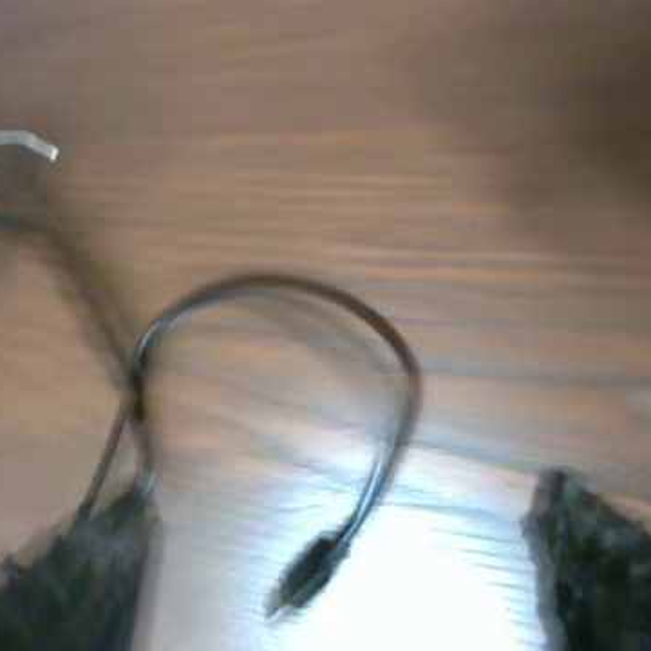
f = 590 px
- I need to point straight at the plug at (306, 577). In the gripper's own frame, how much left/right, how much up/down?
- Left 10 millimetres; down 110 millimetres.
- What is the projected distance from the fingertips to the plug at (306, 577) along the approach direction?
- 91 millimetres.
